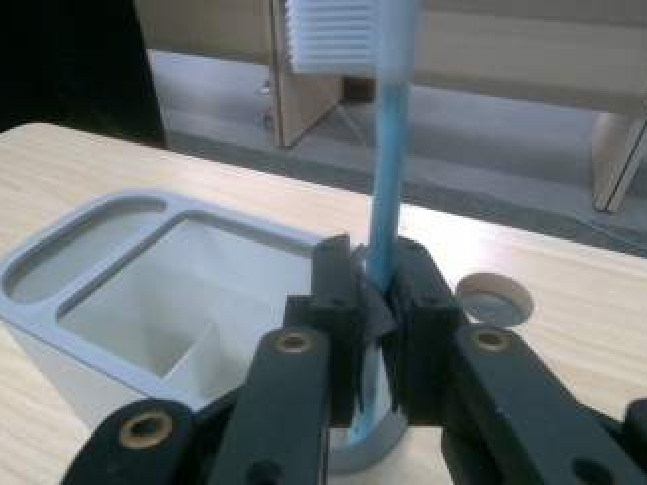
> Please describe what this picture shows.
A black gripper holds a blue toothbrush upright beside a white and grey compartmented container on a light wooden table.
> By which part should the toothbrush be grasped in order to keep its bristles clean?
By its handle.
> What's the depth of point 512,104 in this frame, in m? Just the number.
2.058
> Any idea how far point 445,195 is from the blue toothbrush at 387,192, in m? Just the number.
1.478
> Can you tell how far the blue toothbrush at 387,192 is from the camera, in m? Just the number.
0.084
